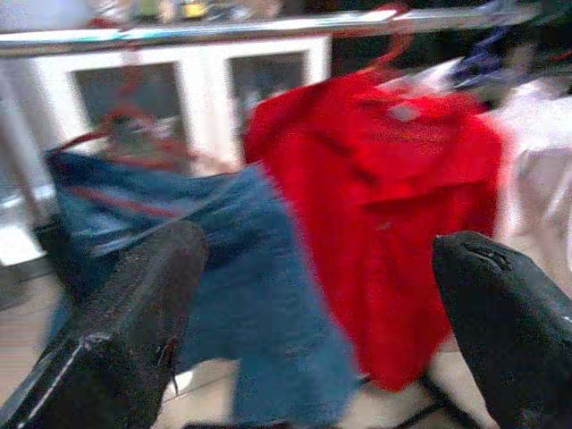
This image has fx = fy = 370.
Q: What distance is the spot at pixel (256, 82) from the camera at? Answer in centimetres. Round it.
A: 94 cm
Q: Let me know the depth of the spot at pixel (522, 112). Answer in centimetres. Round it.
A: 54 cm
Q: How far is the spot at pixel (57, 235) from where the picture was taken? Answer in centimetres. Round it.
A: 38 cm
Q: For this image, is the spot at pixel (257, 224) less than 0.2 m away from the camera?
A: no
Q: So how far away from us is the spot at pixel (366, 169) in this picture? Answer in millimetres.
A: 496 mm
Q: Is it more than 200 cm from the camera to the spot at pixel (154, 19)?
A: no
